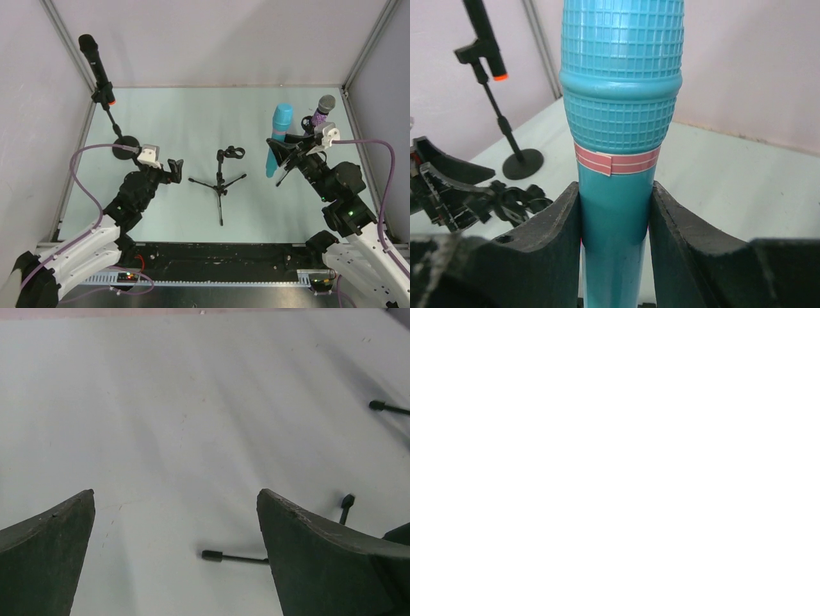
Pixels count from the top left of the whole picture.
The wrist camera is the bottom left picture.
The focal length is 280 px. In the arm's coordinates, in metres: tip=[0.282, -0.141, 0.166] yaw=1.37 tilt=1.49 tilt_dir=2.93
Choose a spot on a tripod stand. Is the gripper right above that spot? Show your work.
Tripod stand: at (232, 557)
Going straight down, the gripper lands at: (158, 572)
Gap right in the image ≈ 0.076 m
Gap up in the image ≈ 0.016 m
Image right, in the arm's axes = (cos(yaw), sin(yaw)) = (cos(1.37), sin(1.37)) = (0.199, 0.980)
Image up, in the arm's axes = (-sin(yaw), cos(yaw)) = (-0.980, 0.199)
Move = gap right × image right + gap up × image up = 0.076 × (0.199, 0.980) + 0.016 × (-0.980, 0.199) = (-0.001, 0.078) m
Target = tip + move = (0.282, -0.141) + (-0.001, 0.078) = (0.281, -0.063) m
Distance to move = √((-0.001)² + 0.078²) = 0.078 m
Lined up (within 0.02 m)? 0.078 ≥ 0.02, so no
